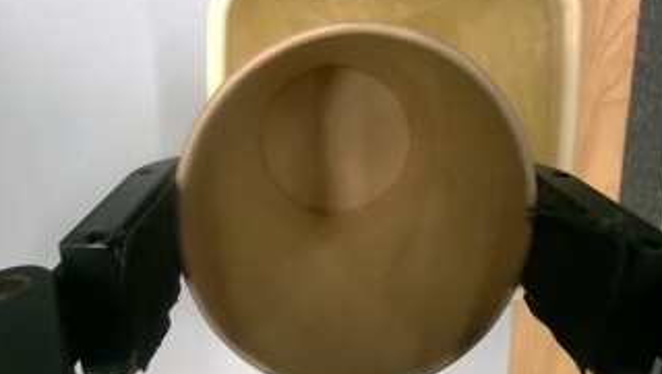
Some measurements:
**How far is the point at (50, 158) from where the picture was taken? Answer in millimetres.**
It's roughly 320 mm from the lens.

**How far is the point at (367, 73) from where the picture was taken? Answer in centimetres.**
Looks like 15 cm.

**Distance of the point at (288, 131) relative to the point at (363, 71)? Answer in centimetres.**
approx 3 cm

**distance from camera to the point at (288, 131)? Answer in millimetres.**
The point at (288, 131) sits about 160 mm away.

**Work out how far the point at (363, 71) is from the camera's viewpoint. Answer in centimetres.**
It's 15 cm away.

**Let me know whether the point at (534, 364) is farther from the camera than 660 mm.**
No.

